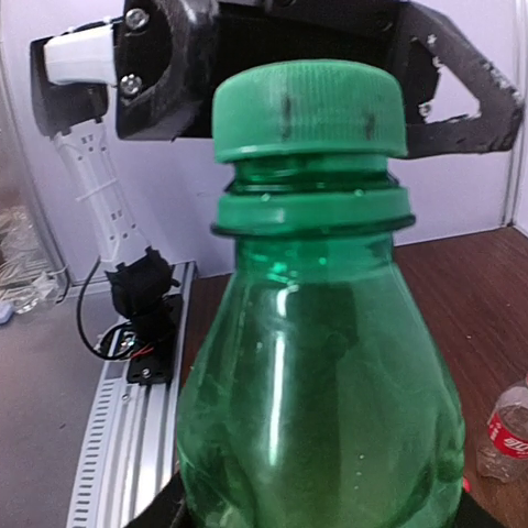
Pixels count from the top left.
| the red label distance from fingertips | 269mm. |
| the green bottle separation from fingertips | 55mm. |
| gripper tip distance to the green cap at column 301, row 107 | 88mm. |
